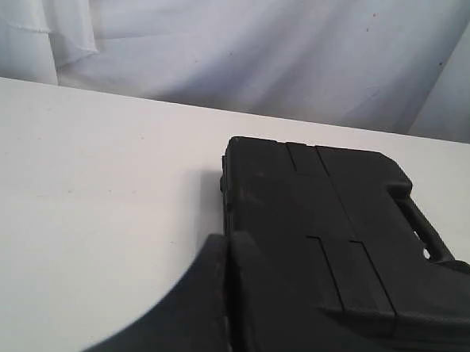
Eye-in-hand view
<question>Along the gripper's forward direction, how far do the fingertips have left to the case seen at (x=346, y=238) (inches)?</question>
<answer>8 in.</answer>
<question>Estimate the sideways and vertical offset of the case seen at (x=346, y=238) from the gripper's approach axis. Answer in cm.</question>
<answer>10 cm to the right and 10 cm down.</answer>
